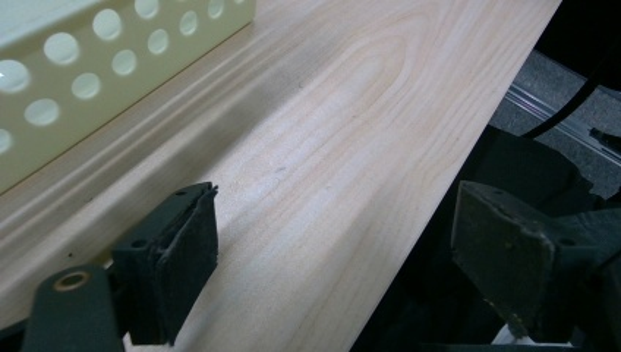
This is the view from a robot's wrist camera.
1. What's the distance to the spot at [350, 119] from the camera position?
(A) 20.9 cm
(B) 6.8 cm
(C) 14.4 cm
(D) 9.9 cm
(C) 14.4 cm
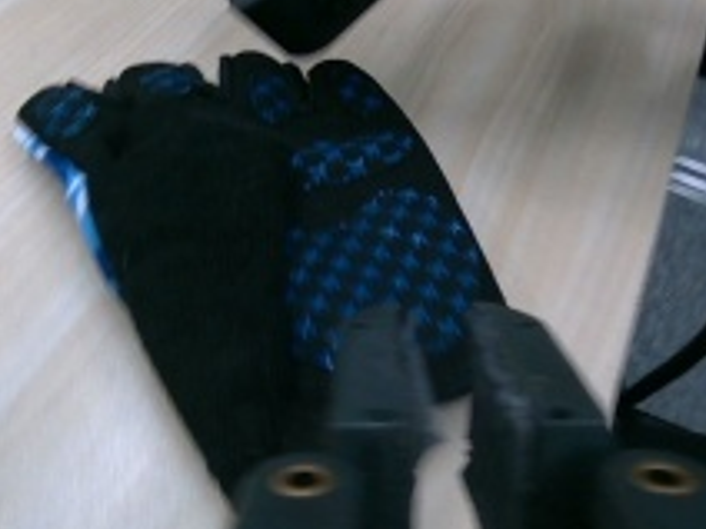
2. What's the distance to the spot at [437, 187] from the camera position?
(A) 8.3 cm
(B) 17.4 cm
(B) 17.4 cm
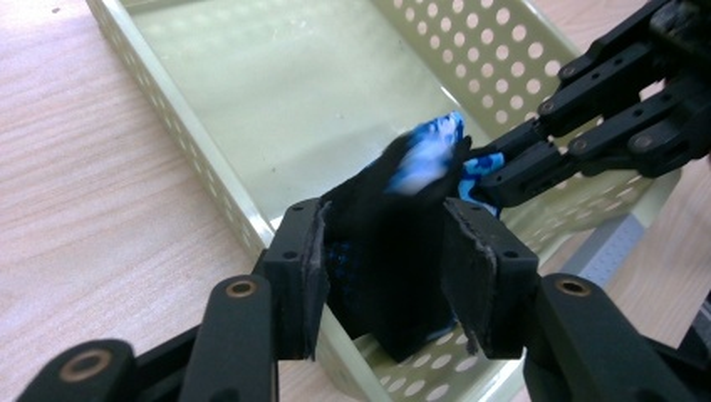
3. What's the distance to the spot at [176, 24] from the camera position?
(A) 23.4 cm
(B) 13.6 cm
(A) 23.4 cm
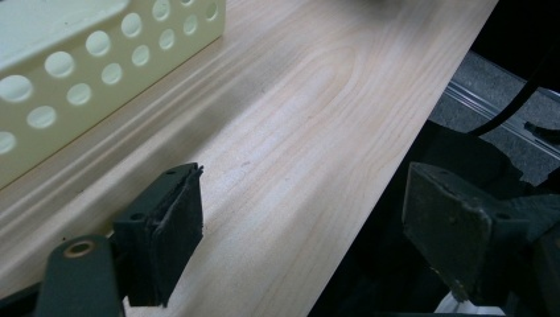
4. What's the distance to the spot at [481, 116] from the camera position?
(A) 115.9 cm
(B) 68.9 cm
(A) 115.9 cm
